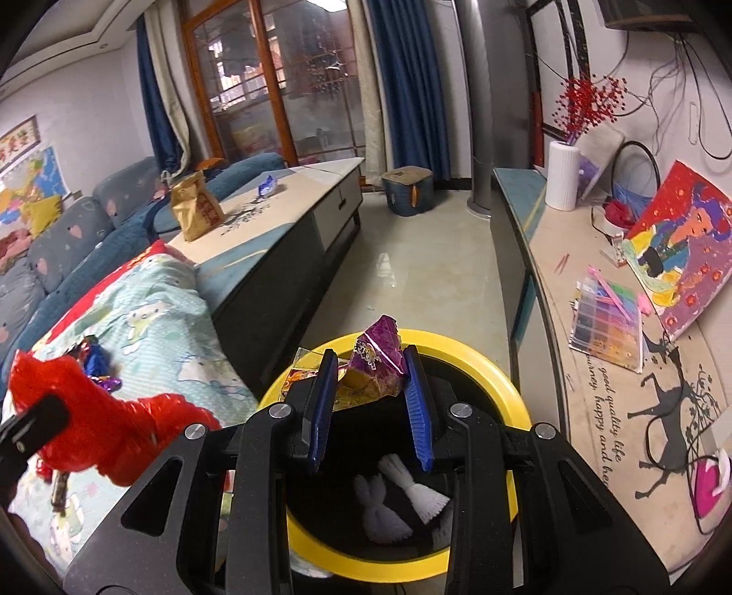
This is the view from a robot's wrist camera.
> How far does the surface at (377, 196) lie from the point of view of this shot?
The z-distance from the camera to the surface at (377, 196) is 2.02 m.
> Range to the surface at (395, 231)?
The surface at (395, 231) has a depth from the camera of 1.58 m.
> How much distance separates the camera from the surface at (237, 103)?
In camera coordinates, the surface at (237, 103) has a depth of 2.03 m.
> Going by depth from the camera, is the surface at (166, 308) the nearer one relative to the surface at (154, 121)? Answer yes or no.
Yes.
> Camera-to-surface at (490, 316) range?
Along the camera's viewing axis, the surface at (490, 316) is 0.98 m out.
